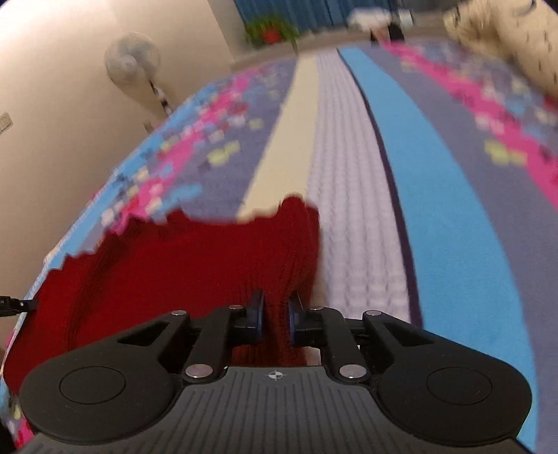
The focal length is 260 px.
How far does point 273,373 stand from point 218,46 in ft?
6.897

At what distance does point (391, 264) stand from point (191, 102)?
3.959ft

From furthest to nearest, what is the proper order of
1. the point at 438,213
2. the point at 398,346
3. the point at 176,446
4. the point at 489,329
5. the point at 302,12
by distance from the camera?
1. the point at 302,12
2. the point at 438,213
3. the point at 489,329
4. the point at 398,346
5. the point at 176,446

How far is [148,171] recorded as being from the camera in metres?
0.612

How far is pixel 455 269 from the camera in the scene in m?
0.189

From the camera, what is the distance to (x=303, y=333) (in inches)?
3.51

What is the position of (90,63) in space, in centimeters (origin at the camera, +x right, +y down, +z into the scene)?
(-133.4, -121.9, 120.8)

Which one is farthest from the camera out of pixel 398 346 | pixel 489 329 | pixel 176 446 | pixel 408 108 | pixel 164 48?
pixel 164 48

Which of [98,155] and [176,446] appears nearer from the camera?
[176,446]

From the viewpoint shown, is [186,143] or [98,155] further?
[98,155]

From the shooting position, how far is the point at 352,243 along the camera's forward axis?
0.814ft

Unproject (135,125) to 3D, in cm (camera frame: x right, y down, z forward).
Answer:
(-110.2, -84.7, 171.7)

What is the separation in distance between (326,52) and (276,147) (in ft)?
3.363

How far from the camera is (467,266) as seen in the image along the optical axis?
0.185 metres

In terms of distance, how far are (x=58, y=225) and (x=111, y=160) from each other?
2.027 ft

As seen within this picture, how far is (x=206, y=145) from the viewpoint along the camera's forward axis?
0.586 metres

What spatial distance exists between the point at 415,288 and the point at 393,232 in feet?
0.221

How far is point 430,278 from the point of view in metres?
0.193

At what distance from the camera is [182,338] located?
0.253ft

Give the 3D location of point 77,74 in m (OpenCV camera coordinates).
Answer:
(-1.352, -1.079, 1.135)

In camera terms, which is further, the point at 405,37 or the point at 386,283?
the point at 405,37

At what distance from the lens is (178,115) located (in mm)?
960

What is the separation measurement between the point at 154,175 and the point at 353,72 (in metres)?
0.672
